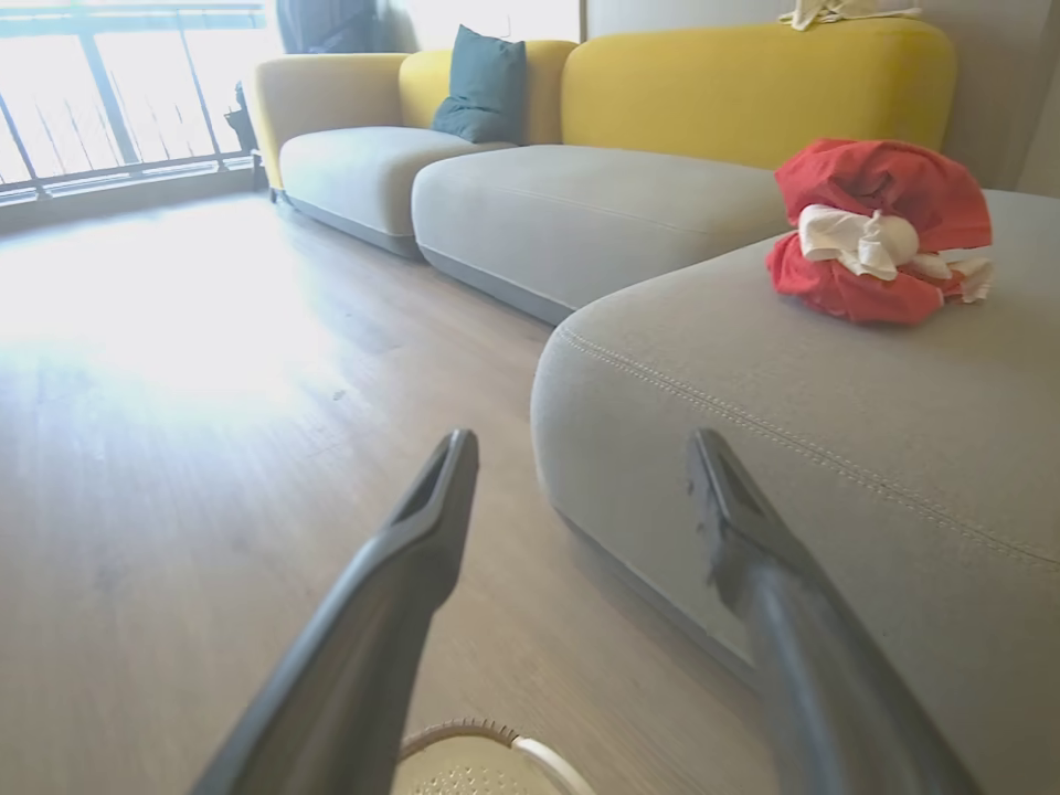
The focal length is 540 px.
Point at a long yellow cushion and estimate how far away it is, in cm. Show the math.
Position in the image: (706, 92)
Opposite edges: (562, 104), (953, 88)
Size in pixels = sqrt((953 - 562)^2 + (104 - 88)^2) = 391 px
Real size ≈ 103.1 cm
Distance from the camera = focal length * real size / size in pixels = 540 * 103.1 / 391 = 142.4 cm
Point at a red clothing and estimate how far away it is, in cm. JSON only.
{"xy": [862, 178], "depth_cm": 46.2}
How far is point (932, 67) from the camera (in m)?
1.048
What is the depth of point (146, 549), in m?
0.740
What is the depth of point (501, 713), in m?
0.551
